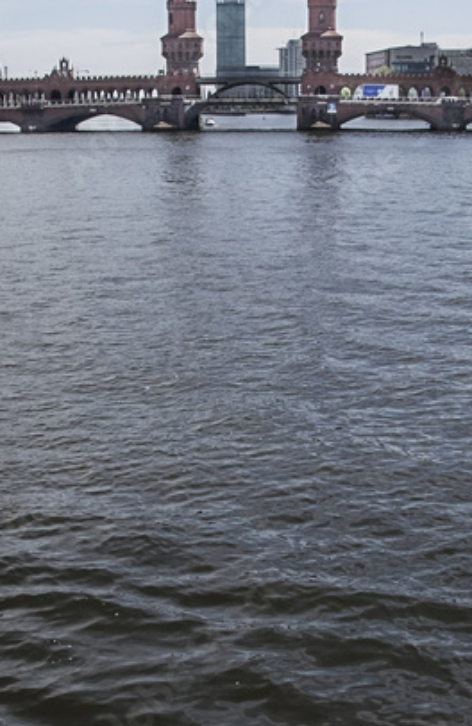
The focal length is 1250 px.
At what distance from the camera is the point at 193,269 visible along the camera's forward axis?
118 feet

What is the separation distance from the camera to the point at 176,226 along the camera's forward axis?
48.7 metres

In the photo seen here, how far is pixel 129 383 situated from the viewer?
20557mm

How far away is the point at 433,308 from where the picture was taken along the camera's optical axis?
2826 centimetres

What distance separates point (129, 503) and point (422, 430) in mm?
4987

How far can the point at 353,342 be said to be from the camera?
2411 centimetres

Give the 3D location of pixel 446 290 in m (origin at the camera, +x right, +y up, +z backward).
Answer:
(5.18, 1.77, -31.06)

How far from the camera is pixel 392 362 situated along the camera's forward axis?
2220 centimetres

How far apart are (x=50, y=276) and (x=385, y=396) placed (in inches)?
649

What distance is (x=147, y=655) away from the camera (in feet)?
34.6

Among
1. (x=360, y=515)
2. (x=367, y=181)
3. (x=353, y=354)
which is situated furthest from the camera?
(x=367, y=181)

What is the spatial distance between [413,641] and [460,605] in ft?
2.89

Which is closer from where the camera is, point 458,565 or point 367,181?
point 458,565

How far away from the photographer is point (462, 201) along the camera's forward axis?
59637mm

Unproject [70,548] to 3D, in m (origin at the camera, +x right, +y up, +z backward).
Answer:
(-1.72, -1.92, -12.92)

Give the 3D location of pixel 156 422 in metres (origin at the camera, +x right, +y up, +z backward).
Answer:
(-1.14, -0.87, -17.96)

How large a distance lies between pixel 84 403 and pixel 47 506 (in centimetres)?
506

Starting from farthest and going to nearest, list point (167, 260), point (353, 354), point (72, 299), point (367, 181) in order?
point (367, 181), point (167, 260), point (72, 299), point (353, 354)

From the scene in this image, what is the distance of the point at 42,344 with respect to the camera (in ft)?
78.4

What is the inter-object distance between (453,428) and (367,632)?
6984mm

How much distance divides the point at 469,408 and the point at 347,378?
2792 mm

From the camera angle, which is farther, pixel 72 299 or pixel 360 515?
pixel 72 299

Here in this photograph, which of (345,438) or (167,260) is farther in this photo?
(167,260)
